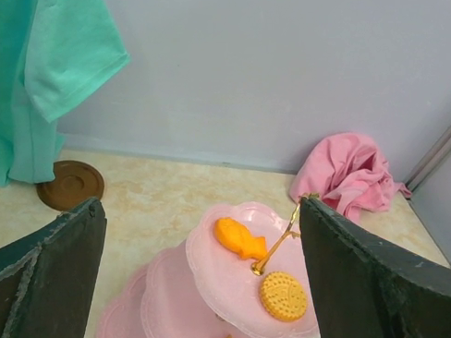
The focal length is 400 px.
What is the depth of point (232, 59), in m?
0.712
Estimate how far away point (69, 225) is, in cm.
11.2
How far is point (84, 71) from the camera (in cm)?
44.9
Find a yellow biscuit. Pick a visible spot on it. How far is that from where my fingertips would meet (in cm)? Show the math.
Where the fingertips would meet: at (201, 208), depth ~ 14.9 cm
Yellow biscuit: at (283, 295), depth ~ 37.6 cm
Ahead = object depth - fingertip depth = 37.6 - 14.9 = 22.7 cm
Right of the fingertips ~ 7.7 cm
Down from the fingertips ~ 11.2 cm
Straight-line distance = sqrt(ahead**2 + right**2 + down**2) = sqrt(22.7**2 + 7.7**2 + 11.2**2) = 26.5 cm
